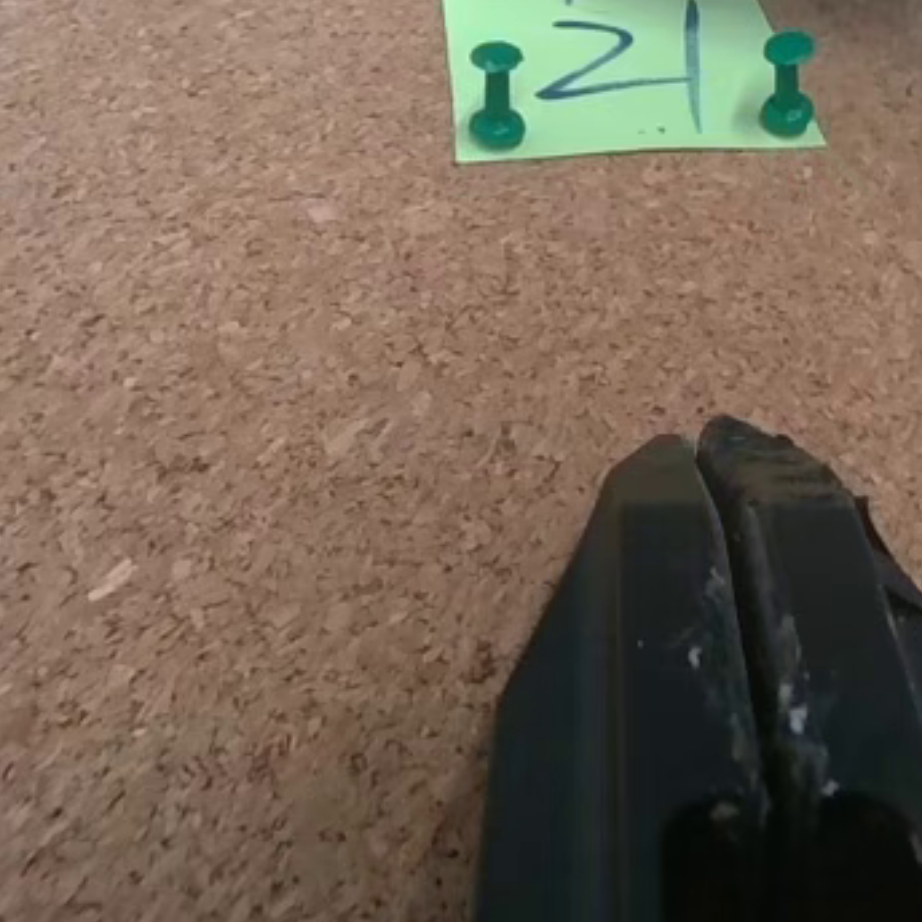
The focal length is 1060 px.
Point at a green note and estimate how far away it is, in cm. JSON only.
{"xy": [631, 14], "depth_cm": 16.7}
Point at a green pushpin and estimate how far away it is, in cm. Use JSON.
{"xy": [786, 113], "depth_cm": 14.7}
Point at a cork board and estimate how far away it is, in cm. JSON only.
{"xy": [196, 411], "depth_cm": 10.9}
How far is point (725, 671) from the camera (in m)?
0.064
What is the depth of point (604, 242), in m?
0.131
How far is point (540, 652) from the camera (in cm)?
7.3
